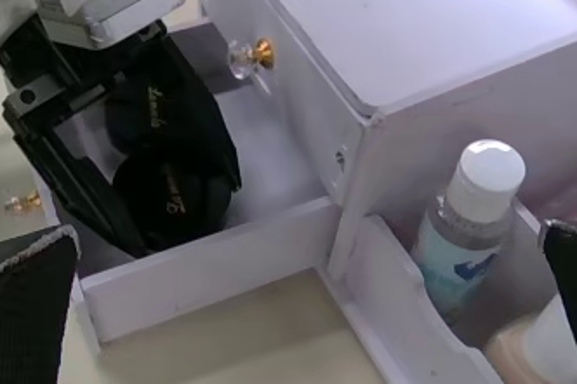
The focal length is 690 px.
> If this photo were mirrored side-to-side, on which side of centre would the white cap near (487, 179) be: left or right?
left
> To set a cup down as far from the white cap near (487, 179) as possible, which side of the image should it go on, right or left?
left
